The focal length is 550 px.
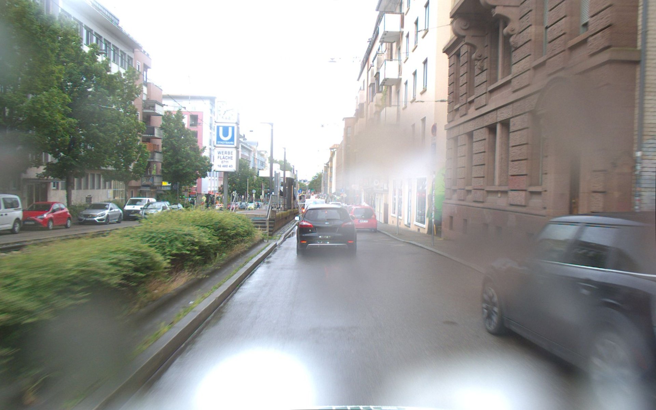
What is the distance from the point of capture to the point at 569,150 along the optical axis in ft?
43.0

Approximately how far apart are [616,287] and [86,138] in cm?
4238

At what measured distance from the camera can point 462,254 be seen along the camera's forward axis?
53.3ft

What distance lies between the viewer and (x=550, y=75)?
13.8 metres

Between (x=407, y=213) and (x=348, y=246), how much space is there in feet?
65.3

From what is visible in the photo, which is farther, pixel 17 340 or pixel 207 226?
pixel 207 226

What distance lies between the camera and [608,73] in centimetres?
1100

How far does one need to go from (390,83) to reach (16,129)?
79.5 ft

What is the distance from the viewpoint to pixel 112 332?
5400 mm

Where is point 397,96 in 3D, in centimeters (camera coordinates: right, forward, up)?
(467, 4013, 729)

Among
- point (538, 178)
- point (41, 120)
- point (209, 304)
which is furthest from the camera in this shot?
point (41, 120)

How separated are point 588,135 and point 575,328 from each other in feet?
26.1

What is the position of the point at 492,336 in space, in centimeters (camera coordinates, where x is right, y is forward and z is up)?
(187, 651, -151)

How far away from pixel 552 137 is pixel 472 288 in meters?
5.01

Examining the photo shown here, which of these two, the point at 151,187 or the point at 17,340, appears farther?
the point at 151,187

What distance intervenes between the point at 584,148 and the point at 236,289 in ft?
25.0

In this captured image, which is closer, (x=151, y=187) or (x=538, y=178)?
(x=538, y=178)

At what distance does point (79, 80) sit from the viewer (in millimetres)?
34916

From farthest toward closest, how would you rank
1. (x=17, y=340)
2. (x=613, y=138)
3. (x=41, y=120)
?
(x=41, y=120)
(x=613, y=138)
(x=17, y=340)

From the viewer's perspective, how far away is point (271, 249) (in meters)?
17.1

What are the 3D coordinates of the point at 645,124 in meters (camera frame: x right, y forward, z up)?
(6.16, 10.89, 1.46)

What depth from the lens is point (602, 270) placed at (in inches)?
178

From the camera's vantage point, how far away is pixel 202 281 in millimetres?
9450
